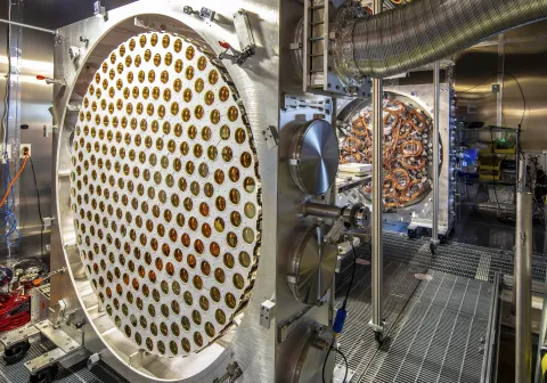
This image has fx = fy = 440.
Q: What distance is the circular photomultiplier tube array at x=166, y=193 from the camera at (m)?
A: Around 2.0 m
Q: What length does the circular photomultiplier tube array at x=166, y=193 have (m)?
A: Around 1.5 m
